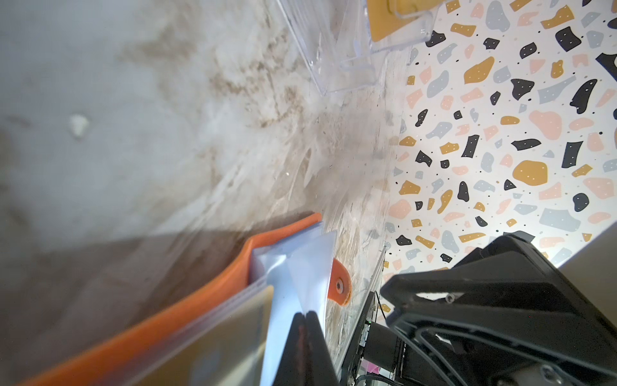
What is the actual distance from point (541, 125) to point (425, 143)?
230mm

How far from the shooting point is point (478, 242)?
58.7cm

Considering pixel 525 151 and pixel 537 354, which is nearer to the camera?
pixel 537 354

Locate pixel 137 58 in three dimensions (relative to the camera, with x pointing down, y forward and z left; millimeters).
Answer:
(-30, 48, 37)

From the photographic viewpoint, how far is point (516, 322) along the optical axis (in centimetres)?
9.2

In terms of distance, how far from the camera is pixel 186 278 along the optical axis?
6.7 centimetres

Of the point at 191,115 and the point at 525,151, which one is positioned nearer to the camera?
the point at 191,115

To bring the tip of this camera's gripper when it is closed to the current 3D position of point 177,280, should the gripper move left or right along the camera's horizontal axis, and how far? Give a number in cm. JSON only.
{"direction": "left", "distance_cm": 3.7}

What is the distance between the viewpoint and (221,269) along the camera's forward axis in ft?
0.26

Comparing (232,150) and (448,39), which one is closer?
(232,150)

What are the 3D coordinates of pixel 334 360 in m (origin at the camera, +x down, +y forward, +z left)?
(0.187, 0.276, -0.038)

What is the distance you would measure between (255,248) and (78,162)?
5.9cm

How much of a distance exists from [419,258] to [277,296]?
673 mm

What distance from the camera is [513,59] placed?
19.18 inches

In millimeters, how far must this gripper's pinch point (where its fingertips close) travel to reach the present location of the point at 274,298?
17

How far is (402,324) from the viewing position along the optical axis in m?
0.10

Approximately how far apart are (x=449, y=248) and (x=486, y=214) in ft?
0.41

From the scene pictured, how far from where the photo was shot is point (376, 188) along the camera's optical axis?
360mm

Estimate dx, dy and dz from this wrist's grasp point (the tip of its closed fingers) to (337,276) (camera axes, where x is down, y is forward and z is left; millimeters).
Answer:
(-1, 61, -25)

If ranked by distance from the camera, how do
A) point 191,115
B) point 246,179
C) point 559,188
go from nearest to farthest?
point 191,115
point 246,179
point 559,188

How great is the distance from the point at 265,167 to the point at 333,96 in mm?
83

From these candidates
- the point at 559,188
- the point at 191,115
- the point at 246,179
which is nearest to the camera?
the point at 191,115

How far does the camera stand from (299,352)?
7.1cm

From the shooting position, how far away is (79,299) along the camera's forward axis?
45mm

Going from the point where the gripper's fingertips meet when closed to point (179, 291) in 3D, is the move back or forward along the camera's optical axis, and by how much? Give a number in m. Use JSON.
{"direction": "back", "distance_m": 0.028}

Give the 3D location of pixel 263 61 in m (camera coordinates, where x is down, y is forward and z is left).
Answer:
(-0.050, 0.082, 0.016)
